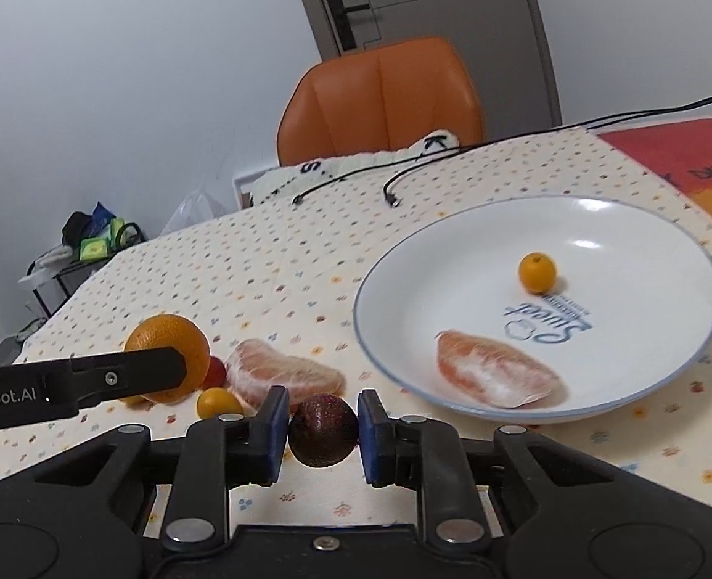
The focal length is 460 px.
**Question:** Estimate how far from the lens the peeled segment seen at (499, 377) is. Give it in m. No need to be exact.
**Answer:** Approx. 0.20 m

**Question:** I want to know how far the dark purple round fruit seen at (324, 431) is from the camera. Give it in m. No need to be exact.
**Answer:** Approx. 0.12 m

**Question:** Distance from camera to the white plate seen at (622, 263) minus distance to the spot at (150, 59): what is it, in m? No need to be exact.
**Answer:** Approx. -1.31 m

